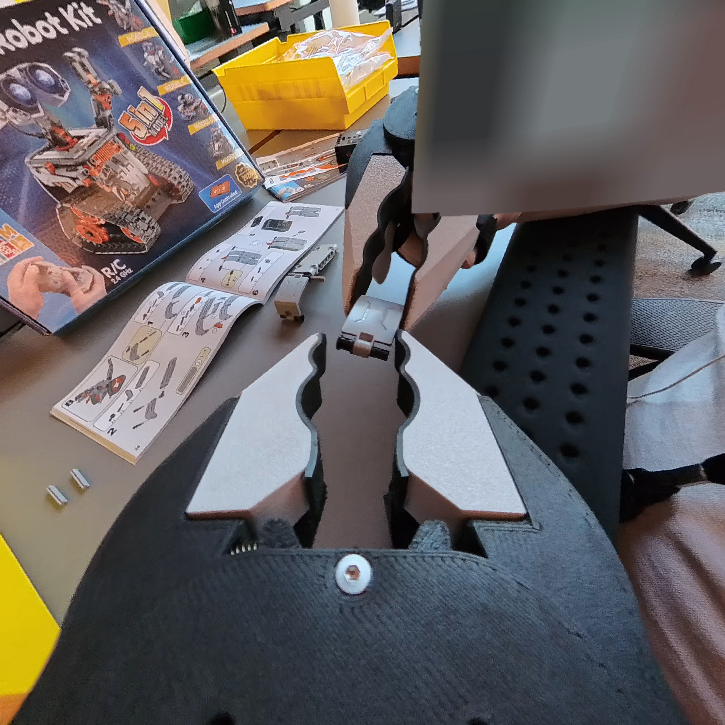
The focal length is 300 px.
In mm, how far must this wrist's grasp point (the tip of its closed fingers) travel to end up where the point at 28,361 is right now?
402

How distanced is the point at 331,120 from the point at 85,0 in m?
0.35

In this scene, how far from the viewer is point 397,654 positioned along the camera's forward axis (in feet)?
0.14

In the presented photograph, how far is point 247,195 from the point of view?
418 millimetres

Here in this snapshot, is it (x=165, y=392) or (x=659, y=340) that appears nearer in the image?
(x=165, y=392)

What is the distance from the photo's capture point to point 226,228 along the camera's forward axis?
0.43 meters

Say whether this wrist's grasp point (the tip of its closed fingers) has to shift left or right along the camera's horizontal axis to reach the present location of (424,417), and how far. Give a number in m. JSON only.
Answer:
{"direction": "right", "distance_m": 0.018}

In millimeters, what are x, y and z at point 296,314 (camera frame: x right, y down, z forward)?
(-62, -45, 287)

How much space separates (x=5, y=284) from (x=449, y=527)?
1.401 ft

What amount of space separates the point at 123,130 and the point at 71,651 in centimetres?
46.1

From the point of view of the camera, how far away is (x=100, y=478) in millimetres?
234

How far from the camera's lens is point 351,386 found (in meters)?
0.24

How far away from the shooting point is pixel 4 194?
11.00 inches

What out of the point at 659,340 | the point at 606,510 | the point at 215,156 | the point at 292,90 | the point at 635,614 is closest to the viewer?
the point at 635,614

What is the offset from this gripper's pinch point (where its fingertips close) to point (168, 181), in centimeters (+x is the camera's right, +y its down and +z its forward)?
(-22.7, -19.8, 20.4)

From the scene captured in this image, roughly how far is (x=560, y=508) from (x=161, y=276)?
454 mm

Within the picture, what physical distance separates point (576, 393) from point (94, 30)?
1.825 feet

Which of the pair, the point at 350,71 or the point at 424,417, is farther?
the point at 350,71

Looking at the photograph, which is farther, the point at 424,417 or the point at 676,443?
the point at 676,443

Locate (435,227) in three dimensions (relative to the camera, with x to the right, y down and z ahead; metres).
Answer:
(0.038, -0.070, 0.159)

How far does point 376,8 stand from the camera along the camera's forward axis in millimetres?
3449

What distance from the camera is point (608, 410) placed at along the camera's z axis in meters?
0.18

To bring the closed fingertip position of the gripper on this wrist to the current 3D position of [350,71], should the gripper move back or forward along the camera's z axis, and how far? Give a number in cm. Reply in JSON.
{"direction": "forward", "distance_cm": 35.7}

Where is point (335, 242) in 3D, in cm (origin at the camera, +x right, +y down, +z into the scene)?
(-3.3, -14.4, 36.3)

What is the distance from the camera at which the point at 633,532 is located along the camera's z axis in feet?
0.56

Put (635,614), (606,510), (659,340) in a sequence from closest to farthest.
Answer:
(635,614), (606,510), (659,340)

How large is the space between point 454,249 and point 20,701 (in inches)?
11.01
